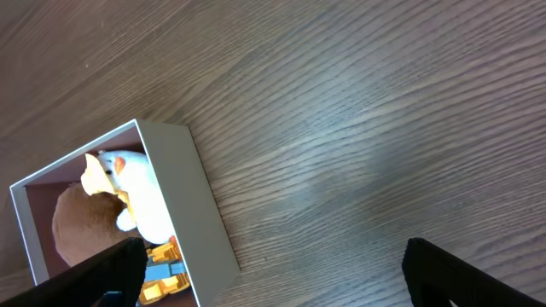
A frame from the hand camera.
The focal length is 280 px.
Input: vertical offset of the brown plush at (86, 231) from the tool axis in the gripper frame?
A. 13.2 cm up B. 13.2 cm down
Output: B
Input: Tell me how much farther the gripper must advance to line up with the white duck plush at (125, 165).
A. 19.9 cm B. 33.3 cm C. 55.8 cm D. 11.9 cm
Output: A
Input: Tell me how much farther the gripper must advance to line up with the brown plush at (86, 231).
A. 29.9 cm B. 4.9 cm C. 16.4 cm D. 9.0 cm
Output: C
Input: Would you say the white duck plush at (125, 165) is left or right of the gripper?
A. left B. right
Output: A
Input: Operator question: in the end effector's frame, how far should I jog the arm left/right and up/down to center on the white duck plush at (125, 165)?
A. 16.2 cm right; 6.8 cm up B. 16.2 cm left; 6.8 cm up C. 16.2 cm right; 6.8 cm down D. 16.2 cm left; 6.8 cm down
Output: D
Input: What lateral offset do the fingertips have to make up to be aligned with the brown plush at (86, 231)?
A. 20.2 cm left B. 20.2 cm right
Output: A
